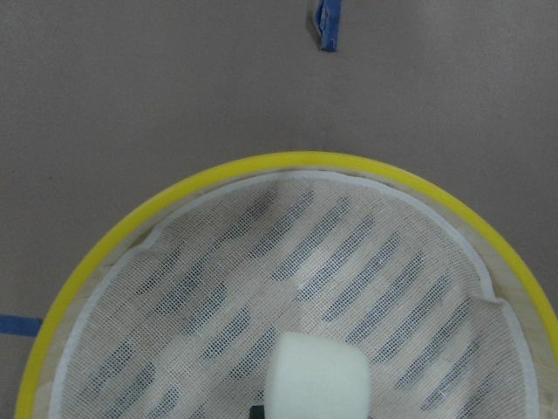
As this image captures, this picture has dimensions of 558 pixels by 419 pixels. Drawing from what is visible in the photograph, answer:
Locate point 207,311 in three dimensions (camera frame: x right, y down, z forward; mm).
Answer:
(-34, 48, 196)

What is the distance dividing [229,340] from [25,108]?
0.170m

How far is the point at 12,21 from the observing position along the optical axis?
0.229m

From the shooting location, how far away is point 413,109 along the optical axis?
0.767 feet

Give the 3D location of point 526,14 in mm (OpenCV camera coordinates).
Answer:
(150, -119, 243)

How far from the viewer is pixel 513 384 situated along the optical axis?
18.5 centimetres

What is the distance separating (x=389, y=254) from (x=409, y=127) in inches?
3.13

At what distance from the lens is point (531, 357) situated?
7.07 inches

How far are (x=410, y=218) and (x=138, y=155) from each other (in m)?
0.148

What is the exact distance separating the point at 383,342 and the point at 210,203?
10.7 centimetres

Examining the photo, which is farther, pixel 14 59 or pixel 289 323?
pixel 14 59

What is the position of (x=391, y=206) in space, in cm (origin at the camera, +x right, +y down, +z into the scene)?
(5.3, -0.2, 19.1)

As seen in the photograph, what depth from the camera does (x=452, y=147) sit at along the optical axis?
233mm

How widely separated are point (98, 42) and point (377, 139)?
0.552 ft

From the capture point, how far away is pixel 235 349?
0.637 feet

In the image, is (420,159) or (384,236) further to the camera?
(420,159)

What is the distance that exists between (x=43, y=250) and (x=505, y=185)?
25.9cm

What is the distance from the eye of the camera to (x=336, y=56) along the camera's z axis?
23.5 cm

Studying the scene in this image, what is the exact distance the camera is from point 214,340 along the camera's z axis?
0.194 m

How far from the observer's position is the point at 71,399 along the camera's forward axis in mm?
176

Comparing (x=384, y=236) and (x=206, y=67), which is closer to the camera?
(x=384, y=236)
